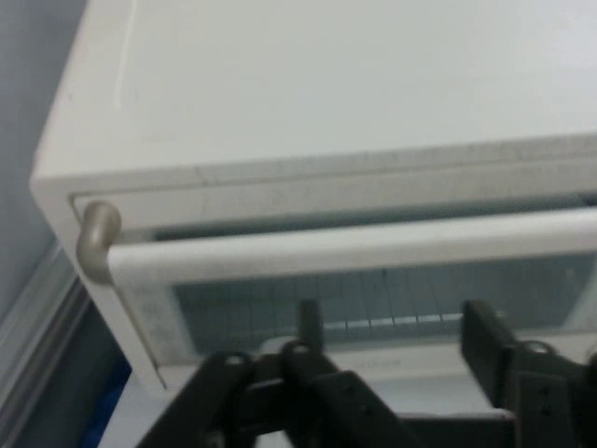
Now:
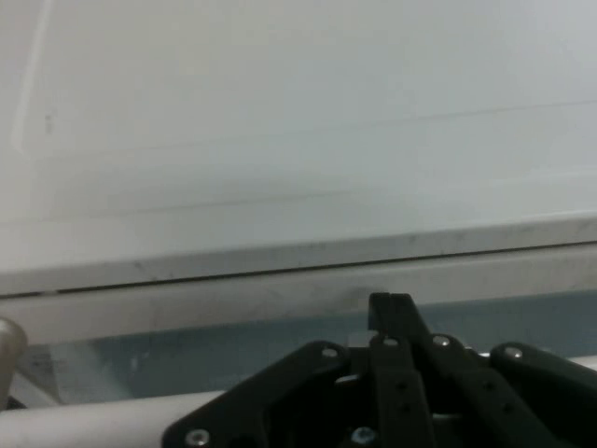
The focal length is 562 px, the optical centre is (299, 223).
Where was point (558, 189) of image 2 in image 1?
[456, 125]
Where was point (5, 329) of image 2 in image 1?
[108, 210]
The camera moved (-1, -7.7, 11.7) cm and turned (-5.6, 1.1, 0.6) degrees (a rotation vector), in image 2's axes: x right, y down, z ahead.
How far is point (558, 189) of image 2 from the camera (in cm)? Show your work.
Match in image 1: (456, 125)
Lens distortion: small
Without the rotation = (456, 125) rotated by (5.6, -1.1, -0.6) degrees = (446, 66)
Shift in y = 66 - 189 = -123 px
Pixels from centre = 66 - 223 = -157 px
Depth = (focal length × move down - pixels from centre × move ahead) / shift = (562 × (-7.7) - (-157) × 11.7) / (-123) = (-4327.4 - (-1836.9)) / (-123) = -2490.5 / (-123) = 20.2 cm
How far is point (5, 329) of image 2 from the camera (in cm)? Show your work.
Match in image 1: (108, 210)
Lens distortion: small
Without the rotation = (108, 210) rotated by (5.6, -1.1, -0.6) degrees = (94, 157)
Shift in y = 157 - 329 = -172 px
Pixels from centre = 157 - 223 = -66 px
Depth = (focal length × move down - pixels from centre × move ahead) / shift = (562 × (-7.7) - (-66) × 11.7) / (-172) = (-4327.4 - (-772.2)) / (-172) = -3555.2 / (-172) = 20.7 cm
